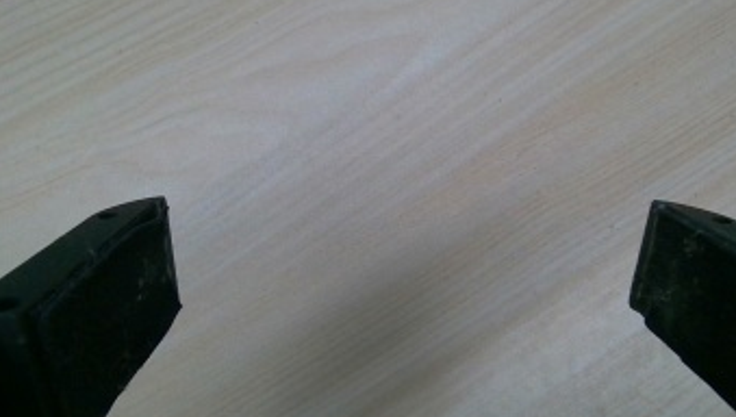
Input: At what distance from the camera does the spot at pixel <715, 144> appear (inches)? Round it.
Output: 7 in, roughly.
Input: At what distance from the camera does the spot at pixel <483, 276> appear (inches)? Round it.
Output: 6 in, roughly.
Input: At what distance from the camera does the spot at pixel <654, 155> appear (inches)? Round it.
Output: 7 in, roughly.
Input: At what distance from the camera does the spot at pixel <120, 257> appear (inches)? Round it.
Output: 3 in, roughly.
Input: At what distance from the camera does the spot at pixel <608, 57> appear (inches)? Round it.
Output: 7 in, roughly.
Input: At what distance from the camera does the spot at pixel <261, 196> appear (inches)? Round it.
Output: 7 in, roughly.
